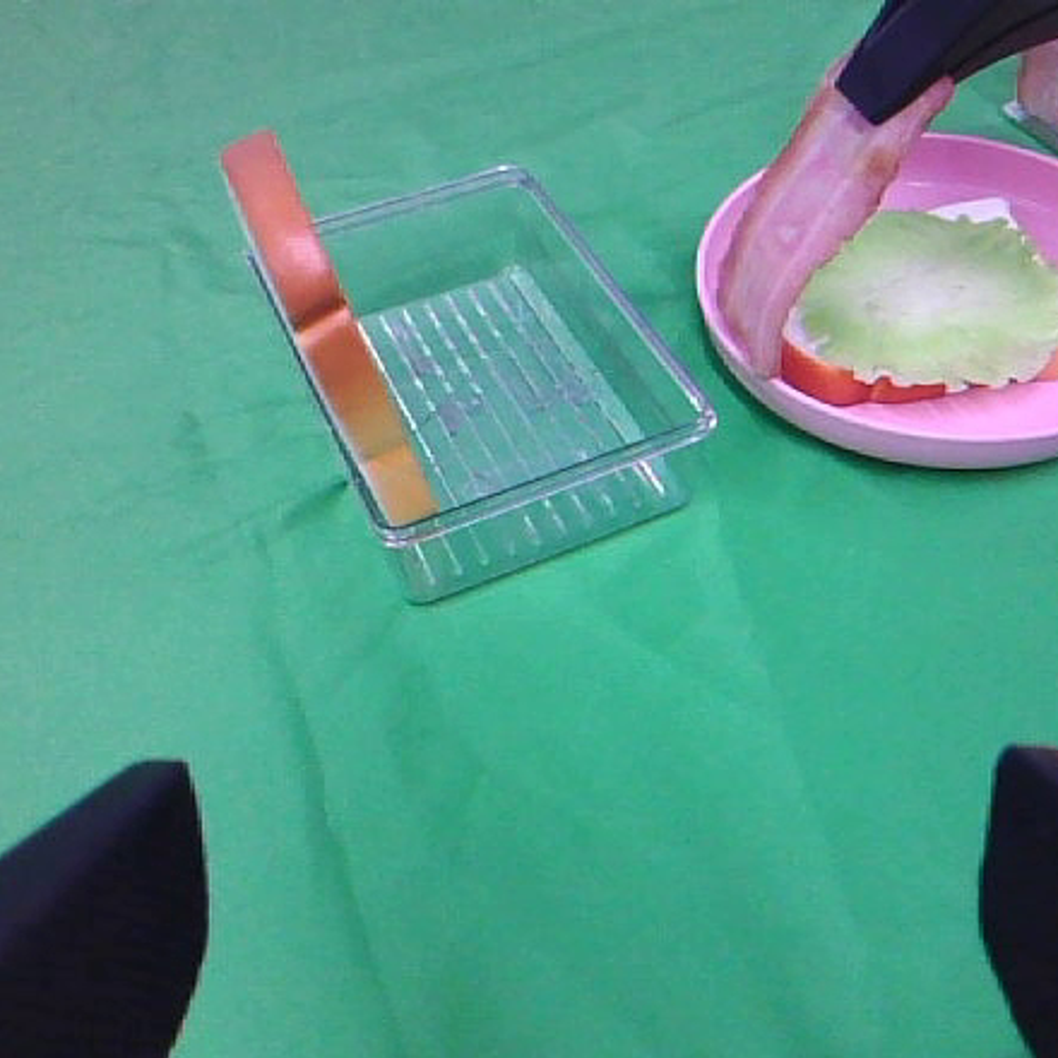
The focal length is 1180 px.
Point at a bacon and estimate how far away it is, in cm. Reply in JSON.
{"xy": [821, 191], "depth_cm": 43.8}
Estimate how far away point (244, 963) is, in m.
0.36
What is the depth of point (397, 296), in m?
0.56
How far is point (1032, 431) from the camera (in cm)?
46.0
